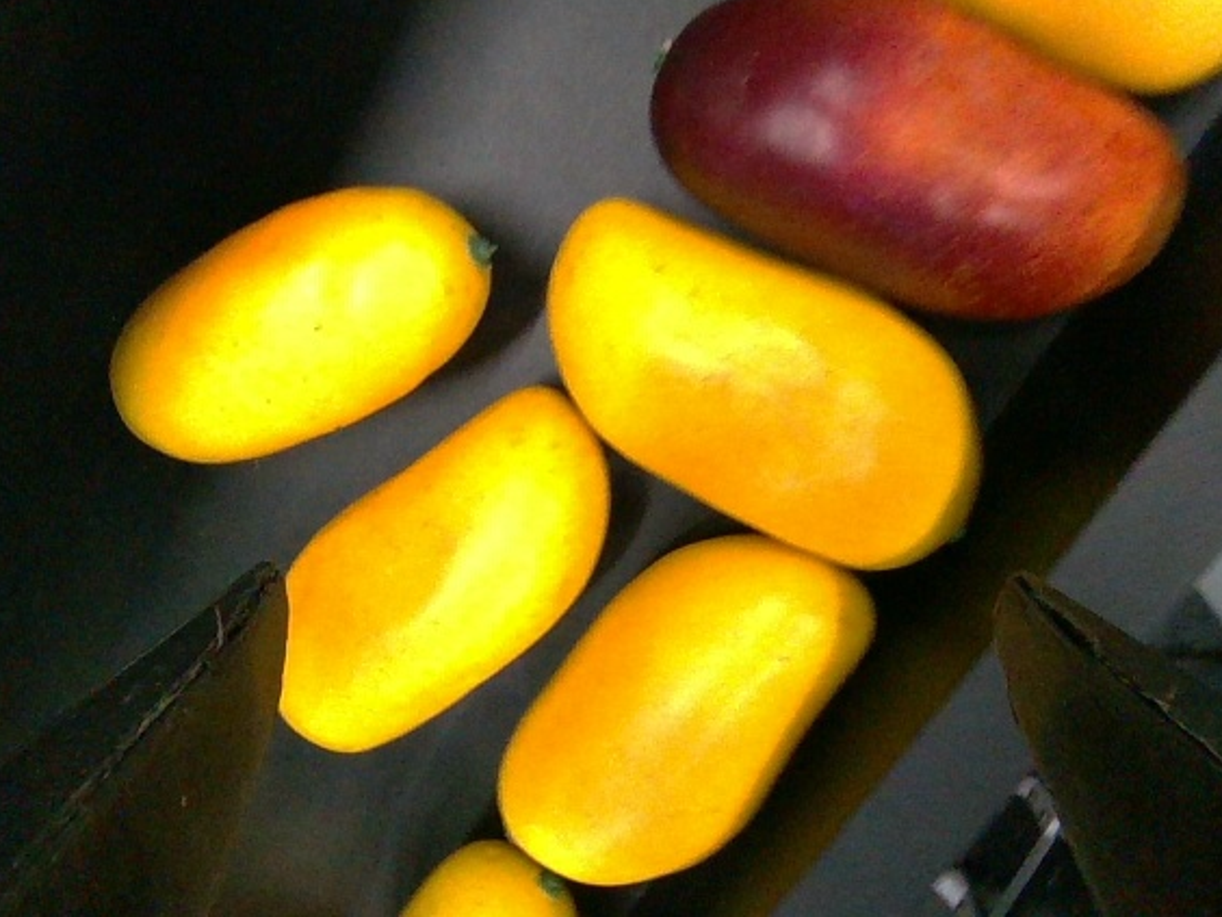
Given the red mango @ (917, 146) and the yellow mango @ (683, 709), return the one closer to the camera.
the red mango
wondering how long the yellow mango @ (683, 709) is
10.7 centimetres
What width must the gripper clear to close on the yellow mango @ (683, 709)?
6.1 centimetres
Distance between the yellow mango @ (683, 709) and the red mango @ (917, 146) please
14.3 centimetres
